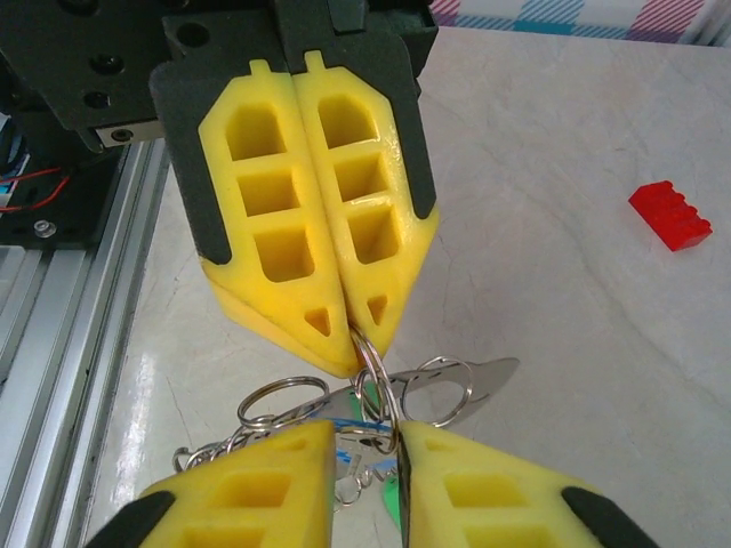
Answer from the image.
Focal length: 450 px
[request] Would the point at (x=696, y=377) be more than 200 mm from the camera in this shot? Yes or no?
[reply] Yes.
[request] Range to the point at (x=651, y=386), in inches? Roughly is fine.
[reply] 13 in.
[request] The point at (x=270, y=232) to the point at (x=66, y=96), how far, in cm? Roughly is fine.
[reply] 6 cm.
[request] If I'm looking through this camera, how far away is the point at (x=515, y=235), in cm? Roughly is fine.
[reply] 38 cm.
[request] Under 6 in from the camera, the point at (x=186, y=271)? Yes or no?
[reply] No.
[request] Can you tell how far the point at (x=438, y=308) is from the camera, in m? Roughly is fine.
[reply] 0.34 m.
